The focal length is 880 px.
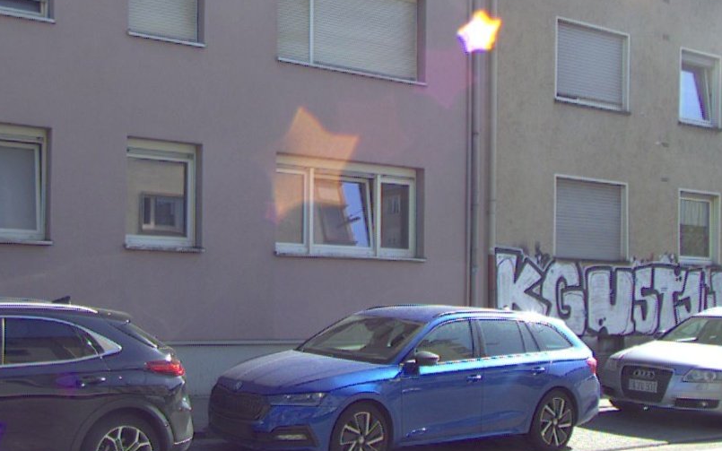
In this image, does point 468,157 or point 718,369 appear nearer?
point 718,369

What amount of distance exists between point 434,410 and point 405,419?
1.21ft

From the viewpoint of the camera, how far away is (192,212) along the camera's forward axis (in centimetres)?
1231

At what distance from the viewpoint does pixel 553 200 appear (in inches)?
684

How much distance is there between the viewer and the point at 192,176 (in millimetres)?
12309

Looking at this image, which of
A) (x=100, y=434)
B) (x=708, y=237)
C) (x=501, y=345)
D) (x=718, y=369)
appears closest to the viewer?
(x=100, y=434)

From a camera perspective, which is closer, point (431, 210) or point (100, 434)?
point (100, 434)

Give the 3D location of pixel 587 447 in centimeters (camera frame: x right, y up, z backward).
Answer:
(236, -230, -1005)

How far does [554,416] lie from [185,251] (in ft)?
17.0

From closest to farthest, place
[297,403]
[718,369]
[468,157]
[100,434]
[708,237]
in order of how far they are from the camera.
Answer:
1. [100,434]
2. [297,403]
3. [718,369]
4. [468,157]
5. [708,237]

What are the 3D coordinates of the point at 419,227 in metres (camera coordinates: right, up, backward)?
(0.89, -0.04, -14.96)

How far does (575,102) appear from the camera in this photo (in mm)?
17724

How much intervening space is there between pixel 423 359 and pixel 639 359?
475 cm

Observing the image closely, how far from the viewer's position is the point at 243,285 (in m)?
12.7

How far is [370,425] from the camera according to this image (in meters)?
8.36

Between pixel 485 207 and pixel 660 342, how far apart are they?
3.96 m

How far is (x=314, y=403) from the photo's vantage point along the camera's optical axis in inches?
310

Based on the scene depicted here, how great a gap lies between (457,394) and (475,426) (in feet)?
1.28

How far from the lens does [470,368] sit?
30.0ft

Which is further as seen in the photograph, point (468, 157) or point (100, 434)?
point (468, 157)

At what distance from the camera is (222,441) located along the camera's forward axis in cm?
883

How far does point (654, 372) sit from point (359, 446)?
18.4ft

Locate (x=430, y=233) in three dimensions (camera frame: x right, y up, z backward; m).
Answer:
(1.09, -0.14, -15.13)
